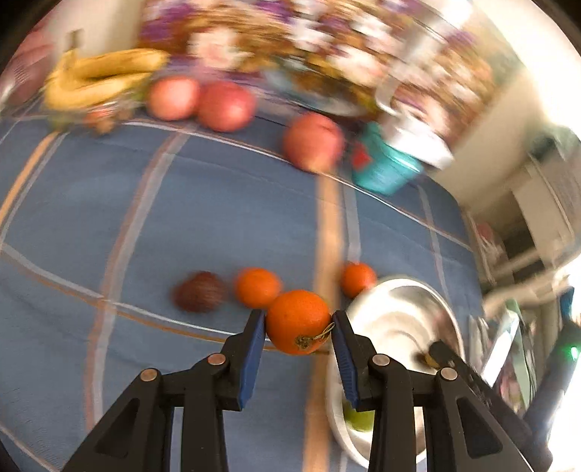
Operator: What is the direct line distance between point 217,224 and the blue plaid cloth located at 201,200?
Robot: 1.3 inches
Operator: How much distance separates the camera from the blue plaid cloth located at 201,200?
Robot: 8.8 inches
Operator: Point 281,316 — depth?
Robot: 4.3 inches
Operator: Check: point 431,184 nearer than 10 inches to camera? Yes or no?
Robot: No
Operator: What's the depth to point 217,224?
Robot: 8.6 inches
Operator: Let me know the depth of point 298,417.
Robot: 6.4 inches
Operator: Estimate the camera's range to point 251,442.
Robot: 5.4 inches
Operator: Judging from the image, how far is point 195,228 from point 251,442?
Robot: 8.1 inches
